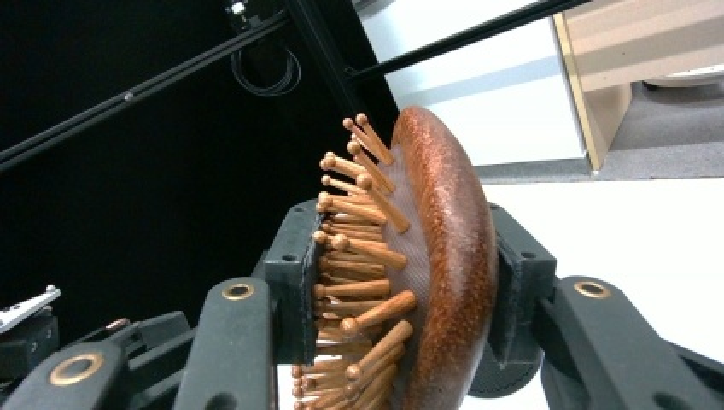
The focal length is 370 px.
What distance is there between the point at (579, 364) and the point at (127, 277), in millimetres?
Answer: Roughly 1379 mm in a straight line.
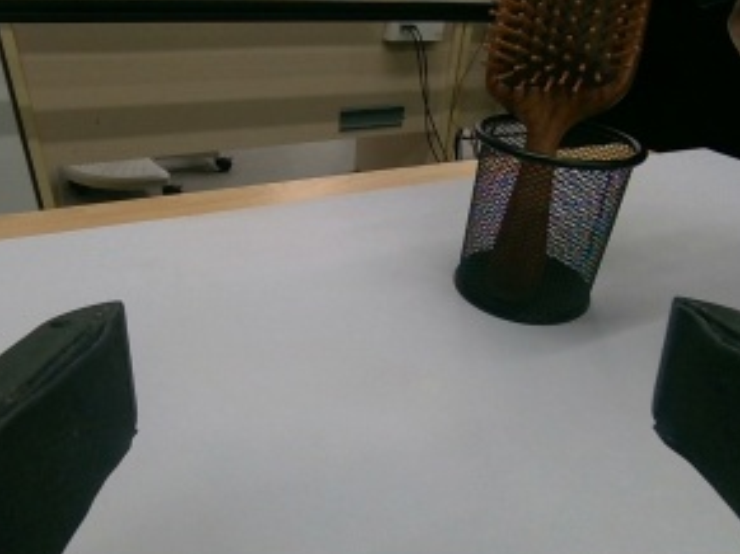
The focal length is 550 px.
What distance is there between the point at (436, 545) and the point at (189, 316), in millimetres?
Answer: Roughly 179 mm in a straight line.
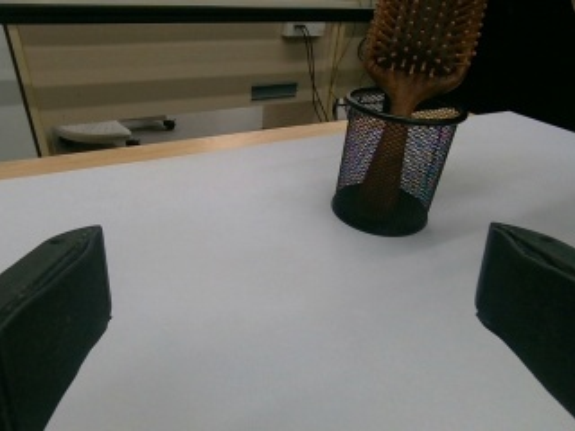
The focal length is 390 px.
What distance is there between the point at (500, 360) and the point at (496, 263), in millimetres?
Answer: Roughly 167 mm in a straight line.
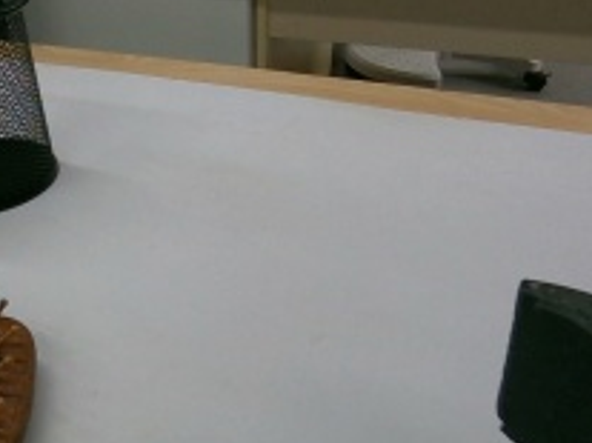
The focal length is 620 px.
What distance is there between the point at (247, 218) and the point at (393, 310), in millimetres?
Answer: Roughly 90 mm in a straight line.
